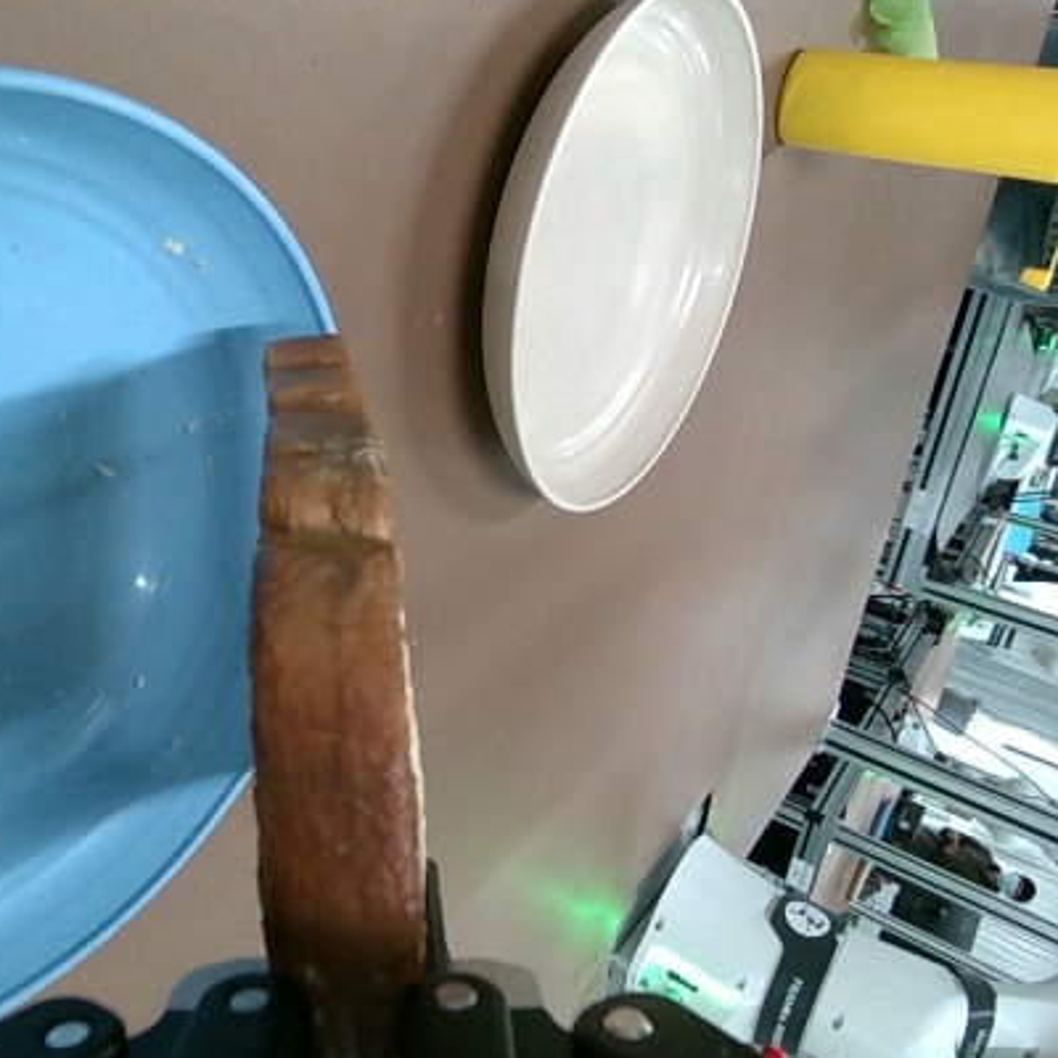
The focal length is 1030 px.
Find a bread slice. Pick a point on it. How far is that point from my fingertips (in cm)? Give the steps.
Where the fingertips would meet: at (370, 917), depth ≈ 16.4 cm
Bread slice: at (339, 815), depth ≈ 11.5 cm
Forward = object depth − fingertip depth = 11.5 − 16.4 = -4.9 cm
Right of the fingertips ≈ 0.0 cm
Down from the fingertips ≈ -3.0 cm
Total distance = √(forward² + right² + down²) = √((-4.9)² + 0.0² + (-3.0)²) = 5.7 cm
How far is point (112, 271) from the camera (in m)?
0.208
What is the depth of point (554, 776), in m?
0.567
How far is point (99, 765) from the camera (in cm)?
25.6
